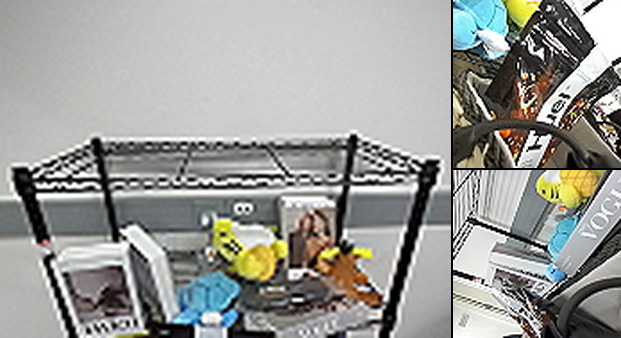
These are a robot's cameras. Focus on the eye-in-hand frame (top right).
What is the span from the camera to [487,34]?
32.0 centimetres

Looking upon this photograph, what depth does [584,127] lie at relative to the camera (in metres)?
0.406

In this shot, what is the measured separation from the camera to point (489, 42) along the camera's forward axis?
1.083 ft

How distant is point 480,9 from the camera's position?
32.5 cm

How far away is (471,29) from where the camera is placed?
0.309 meters

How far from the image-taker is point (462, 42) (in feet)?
1.000

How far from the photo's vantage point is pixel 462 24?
0.298m

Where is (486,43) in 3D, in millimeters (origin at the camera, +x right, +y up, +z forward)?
(-104, 83, 341)

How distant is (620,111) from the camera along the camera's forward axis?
205.8 centimetres

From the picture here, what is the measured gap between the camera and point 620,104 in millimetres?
2957
